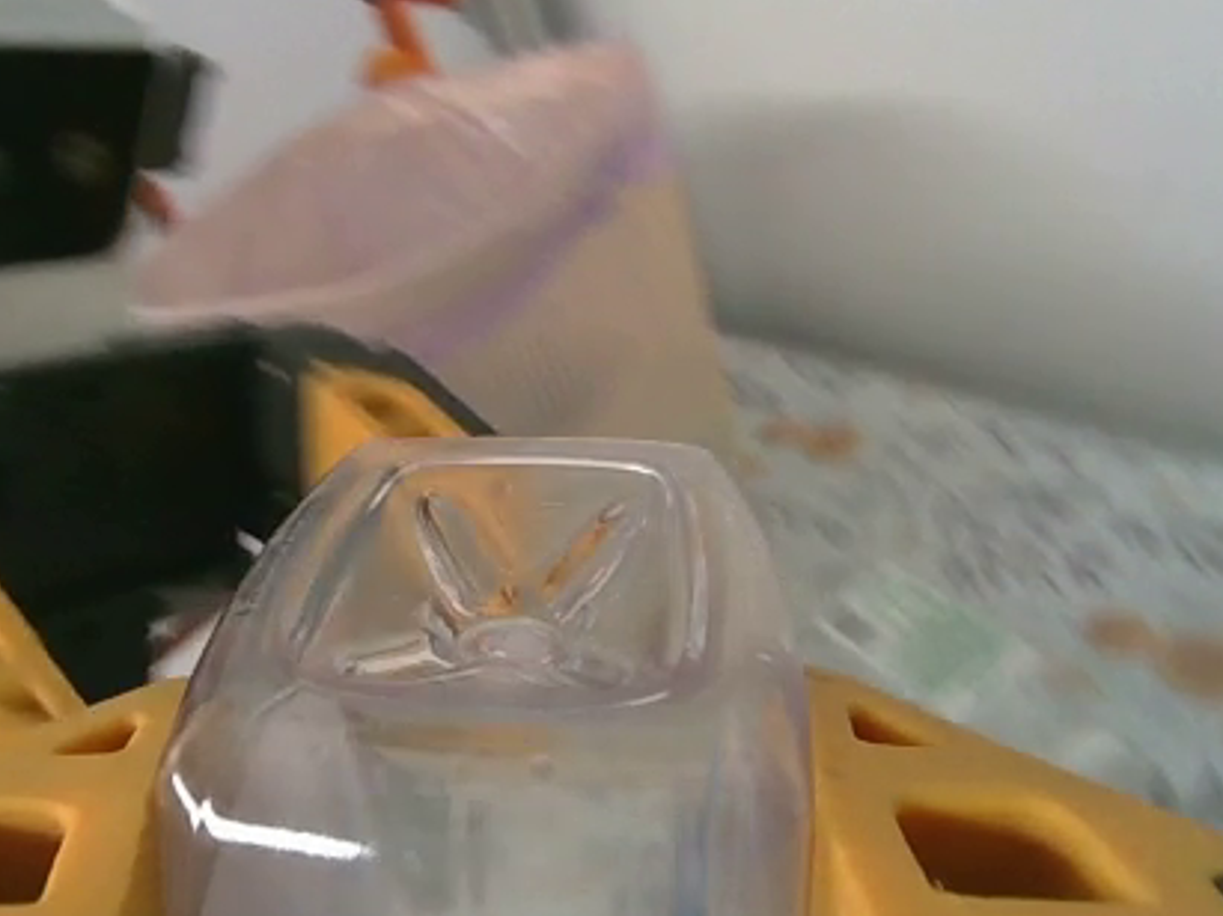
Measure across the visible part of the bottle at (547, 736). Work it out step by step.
Real size ≈ 4.2 cm
Endpoints: (177, 736), (804, 736)
Size in pixels = 804 - 177 = 627 px
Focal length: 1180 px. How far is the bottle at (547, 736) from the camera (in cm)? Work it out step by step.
Depth = focal length * real size / size in pixels = 1180 * 4.2 / 627 = 7.9 cm
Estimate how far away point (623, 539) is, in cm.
10.3
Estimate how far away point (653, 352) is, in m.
0.535
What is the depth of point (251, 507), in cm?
23.4
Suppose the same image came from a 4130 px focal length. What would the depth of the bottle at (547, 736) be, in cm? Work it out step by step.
Depth = focal length * real size / size in pixels = 4130 * 4.2 / 627 = 27.7 cm
